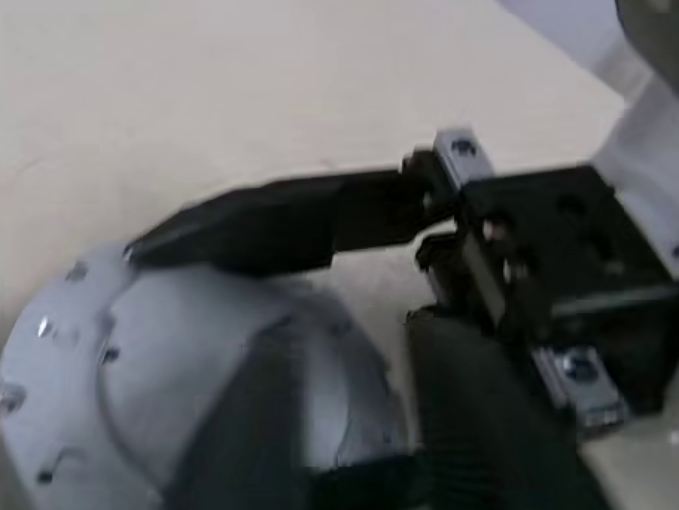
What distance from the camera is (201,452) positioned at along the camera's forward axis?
7.4 cm

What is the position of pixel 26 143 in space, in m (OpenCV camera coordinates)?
(-0.112, -0.040, 0.202)

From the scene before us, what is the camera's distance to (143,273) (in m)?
0.144

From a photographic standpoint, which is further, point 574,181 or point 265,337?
point 574,181

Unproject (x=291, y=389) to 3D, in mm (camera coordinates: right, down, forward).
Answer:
(-7, 19, 80)

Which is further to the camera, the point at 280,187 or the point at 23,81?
the point at 23,81

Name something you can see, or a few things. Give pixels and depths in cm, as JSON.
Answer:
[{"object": "grey metal housing", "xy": [185, 367], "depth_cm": 13.4}]

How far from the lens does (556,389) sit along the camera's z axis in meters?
0.110

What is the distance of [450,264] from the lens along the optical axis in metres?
0.146

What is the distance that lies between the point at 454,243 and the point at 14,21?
0.713 ft

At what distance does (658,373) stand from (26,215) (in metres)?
0.180

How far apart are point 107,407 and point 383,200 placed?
3.34 inches

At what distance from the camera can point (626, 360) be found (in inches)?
4.75

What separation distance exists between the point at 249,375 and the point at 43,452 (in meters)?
0.060

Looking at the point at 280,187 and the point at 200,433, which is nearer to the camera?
the point at 200,433

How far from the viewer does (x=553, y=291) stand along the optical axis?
11.5 centimetres

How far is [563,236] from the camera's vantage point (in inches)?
4.96

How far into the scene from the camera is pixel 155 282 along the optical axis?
0.144 meters
